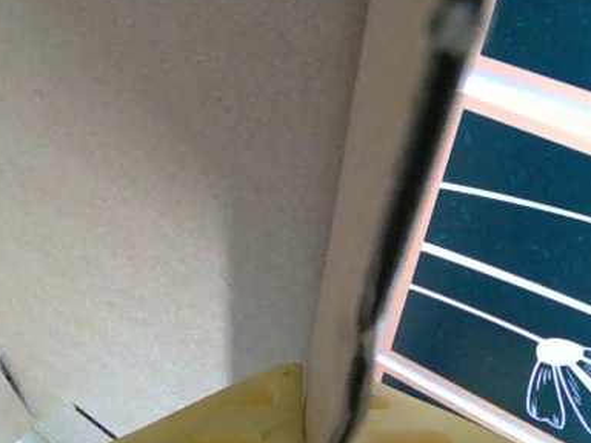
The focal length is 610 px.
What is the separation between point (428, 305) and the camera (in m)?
0.57

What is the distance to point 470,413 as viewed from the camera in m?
0.64

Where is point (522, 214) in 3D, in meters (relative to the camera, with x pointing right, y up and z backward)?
(0.168, 0.005, -0.451)

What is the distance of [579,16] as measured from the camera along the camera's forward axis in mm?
344

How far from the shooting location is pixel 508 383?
576 mm

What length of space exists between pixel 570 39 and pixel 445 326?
0.993ft

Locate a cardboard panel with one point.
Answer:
(111, 113)

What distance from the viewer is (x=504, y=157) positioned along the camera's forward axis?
0.43 m

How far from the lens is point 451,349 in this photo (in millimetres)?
590

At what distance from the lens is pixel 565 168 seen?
0.41 metres

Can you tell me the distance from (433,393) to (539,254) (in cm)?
24.3

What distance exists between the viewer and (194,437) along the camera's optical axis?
0.244 feet

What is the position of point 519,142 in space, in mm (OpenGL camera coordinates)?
(154, 55, -415)
